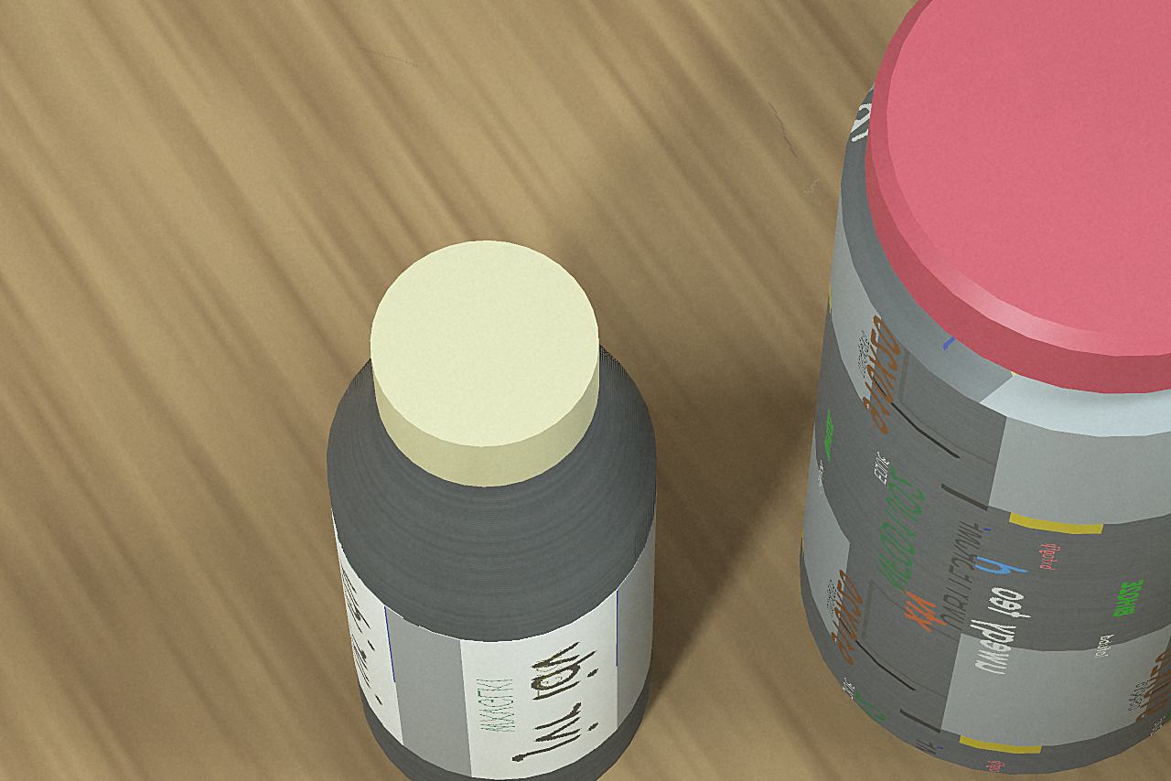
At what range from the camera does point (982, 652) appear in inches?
23.39

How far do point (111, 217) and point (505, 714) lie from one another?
13.1 centimetres

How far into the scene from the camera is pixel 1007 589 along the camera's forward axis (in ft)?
1.874

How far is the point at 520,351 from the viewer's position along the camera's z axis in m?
0.540

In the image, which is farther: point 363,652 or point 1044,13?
point 363,652

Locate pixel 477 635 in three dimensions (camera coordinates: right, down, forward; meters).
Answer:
(-0.015, 0.034, 0.574)

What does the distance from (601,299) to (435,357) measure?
0.140m

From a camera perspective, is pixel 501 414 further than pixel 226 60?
No

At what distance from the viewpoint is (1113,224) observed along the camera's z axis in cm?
51.2

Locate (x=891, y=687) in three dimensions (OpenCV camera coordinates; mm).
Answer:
(46, 45, 624)

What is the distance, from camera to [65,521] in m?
0.662

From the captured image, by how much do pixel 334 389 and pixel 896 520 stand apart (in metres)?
0.131

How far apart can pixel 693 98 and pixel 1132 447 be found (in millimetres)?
185

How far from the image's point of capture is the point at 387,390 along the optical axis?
53.8cm

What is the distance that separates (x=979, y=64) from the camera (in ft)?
1.712

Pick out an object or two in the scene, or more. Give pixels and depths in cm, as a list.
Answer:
- bottle (495,524): 55.4 cm

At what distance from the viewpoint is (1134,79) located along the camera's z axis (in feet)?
1.709

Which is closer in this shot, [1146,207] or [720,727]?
[1146,207]
